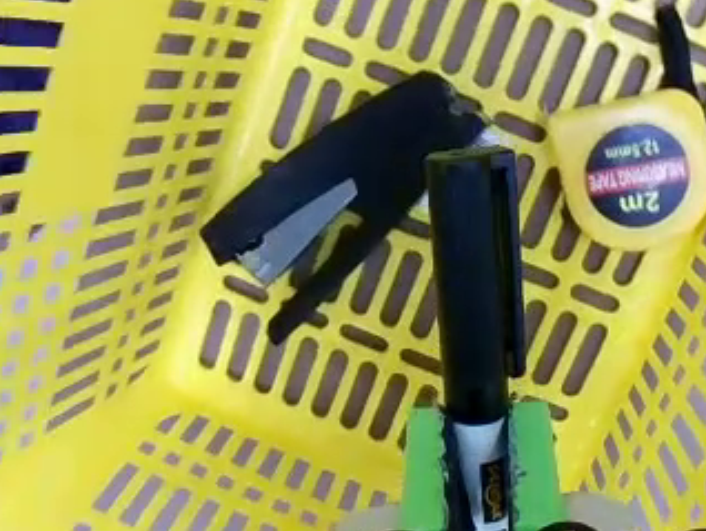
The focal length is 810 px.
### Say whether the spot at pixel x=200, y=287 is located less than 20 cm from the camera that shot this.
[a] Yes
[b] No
[b] No

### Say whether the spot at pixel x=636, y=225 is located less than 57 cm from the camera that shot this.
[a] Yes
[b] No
[a] Yes

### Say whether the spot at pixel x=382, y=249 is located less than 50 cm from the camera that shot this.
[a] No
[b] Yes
[b] Yes

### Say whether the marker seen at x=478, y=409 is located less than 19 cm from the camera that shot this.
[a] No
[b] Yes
[b] Yes

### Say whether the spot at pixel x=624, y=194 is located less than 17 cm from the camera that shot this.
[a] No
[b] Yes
[a] No

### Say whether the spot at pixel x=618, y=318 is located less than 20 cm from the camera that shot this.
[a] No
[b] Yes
[a] No

